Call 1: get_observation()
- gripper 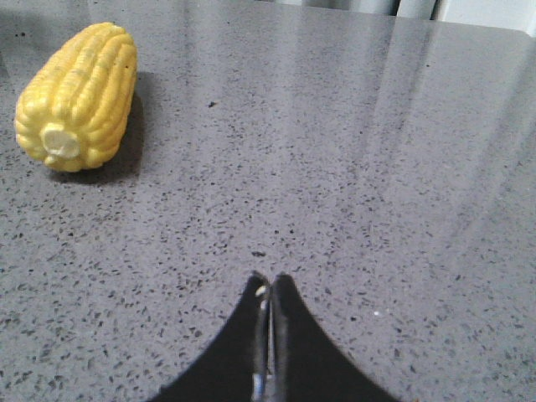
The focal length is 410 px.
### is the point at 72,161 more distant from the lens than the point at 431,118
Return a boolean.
false

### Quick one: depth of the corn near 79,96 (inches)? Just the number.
8.0

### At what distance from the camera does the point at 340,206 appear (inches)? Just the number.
8.7

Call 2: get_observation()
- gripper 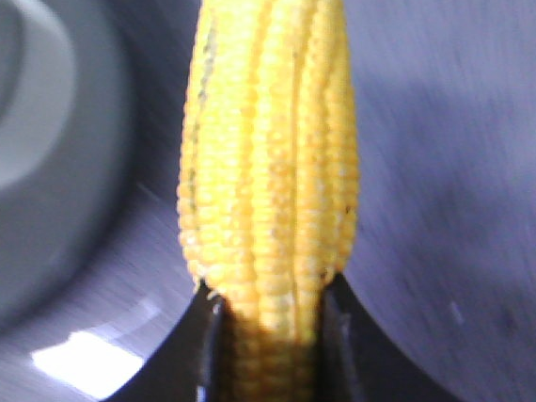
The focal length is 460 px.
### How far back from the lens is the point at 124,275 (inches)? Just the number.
10.3

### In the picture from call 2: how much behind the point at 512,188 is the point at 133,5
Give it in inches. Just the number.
2.7

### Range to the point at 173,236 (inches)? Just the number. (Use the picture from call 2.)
10.4

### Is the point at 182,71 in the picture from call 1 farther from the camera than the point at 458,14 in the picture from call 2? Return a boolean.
true

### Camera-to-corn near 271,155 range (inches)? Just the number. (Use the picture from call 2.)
3.7

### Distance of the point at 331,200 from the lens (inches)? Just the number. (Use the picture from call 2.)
3.9

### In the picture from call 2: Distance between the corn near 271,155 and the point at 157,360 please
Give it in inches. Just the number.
1.7

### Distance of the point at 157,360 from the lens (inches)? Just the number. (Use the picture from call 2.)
2.9

